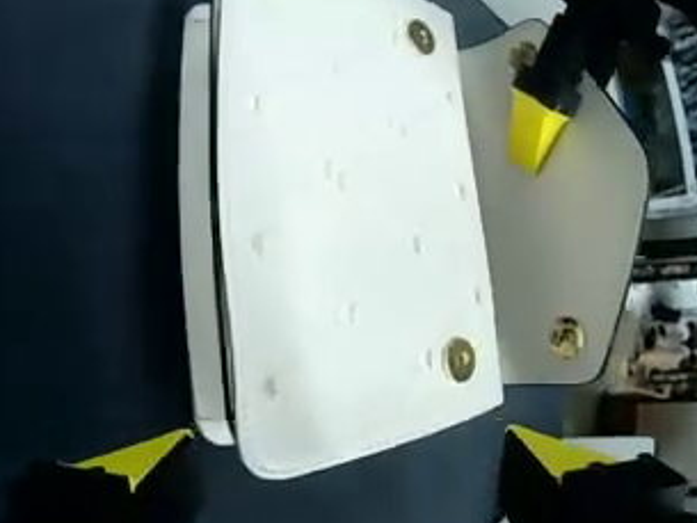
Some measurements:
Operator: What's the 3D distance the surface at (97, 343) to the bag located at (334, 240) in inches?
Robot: Approx. 3.7 in.
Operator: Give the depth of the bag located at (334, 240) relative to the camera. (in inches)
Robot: Approx. 6.3 in.
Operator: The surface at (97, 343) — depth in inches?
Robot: Approx. 6.1 in.
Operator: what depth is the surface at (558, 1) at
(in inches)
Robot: Approx. 19.3 in.
